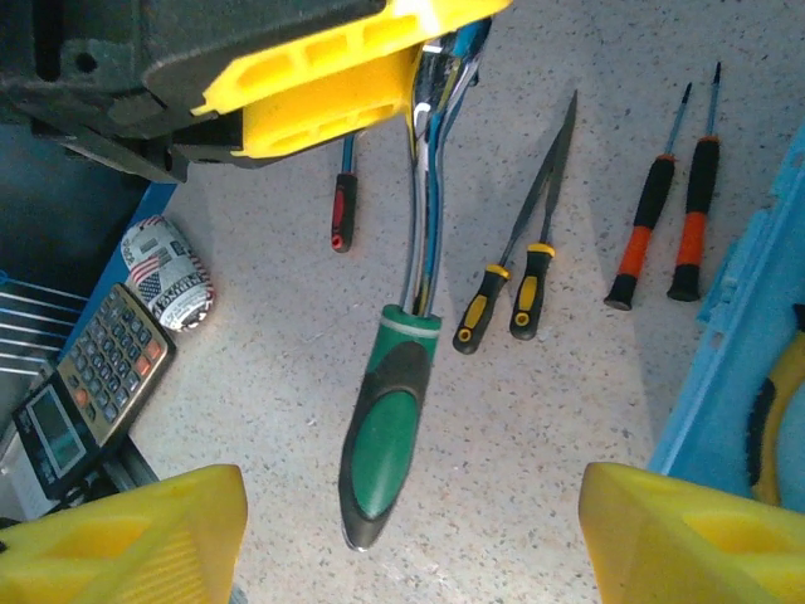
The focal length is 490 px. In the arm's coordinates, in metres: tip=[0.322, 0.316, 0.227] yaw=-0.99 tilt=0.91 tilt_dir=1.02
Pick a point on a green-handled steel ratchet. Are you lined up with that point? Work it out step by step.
Green-handled steel ratchet: pixel (384, 428)
Spot straight below the gripper: (599, 482)
Error right in the image ≈ -0.017 m
Error up in the image ≈ 0.014 m
Image right, in the arm's axes = (cos(yaw), sin(yaw)) = (cos(-0.99), sin(-0.99)) = (0.549, -0.836)
Image up, in the arm's axes = (-sin(yaw), cos(yaw)) = (0.836, 0.549)
Move = error right · image right + error up · image up = -0.017 · (0.549, -0.836) + 0.014 · (0.836, 0.549) = (0.002, 0.022) m
Target = tip + move = (0.322, 0.316) + (0.002, 0.022) = (0.324, 0.338) m
Length of the move = √(0.002² + 0.022²) = 0.022 m
Lined up (within 0.02 m)? 0.022 ≥ 0.02, so no
